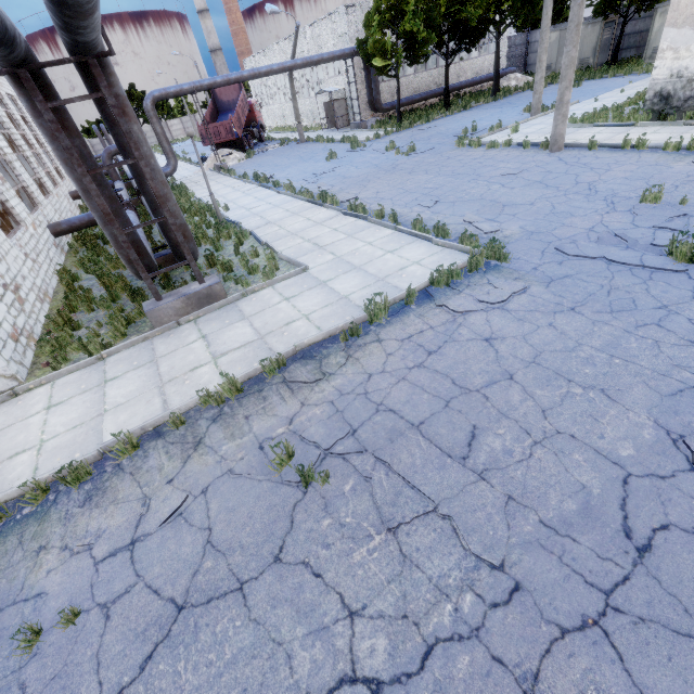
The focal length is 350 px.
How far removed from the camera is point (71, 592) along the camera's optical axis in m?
3.74

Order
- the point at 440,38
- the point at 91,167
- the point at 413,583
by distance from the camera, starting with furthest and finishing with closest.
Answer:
the point at 440,38
the point at 91,167
the point at 413,583

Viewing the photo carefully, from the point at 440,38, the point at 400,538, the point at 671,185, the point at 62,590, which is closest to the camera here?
the point at 400,538

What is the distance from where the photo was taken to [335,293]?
25.7 feet

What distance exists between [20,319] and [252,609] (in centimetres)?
946

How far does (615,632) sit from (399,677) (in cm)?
171

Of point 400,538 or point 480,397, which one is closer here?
point 400,538

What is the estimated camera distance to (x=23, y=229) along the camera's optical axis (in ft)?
39.2

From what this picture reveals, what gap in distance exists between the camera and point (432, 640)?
9.40 feet

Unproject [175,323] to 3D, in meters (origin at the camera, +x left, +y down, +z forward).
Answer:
(3.94, -0.53, 7.96)

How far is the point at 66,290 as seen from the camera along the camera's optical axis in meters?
11.4

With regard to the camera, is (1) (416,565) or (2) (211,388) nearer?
(1) (416,565)

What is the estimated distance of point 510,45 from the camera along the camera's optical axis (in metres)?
37.9

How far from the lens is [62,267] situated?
13883 mm

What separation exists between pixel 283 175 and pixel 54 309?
46.3 feet

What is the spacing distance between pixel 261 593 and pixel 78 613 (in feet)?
6.34

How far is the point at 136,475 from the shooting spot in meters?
4.83

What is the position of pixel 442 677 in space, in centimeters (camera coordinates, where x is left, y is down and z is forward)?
(-74, 255, 268)

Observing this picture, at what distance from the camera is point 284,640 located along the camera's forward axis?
3055 millimetres

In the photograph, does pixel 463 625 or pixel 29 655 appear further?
pixel 29 655

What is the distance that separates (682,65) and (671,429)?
1637cm

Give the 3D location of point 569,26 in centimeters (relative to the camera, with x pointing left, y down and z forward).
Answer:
(-712, -1024, 1109)

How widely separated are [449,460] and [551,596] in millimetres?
1470
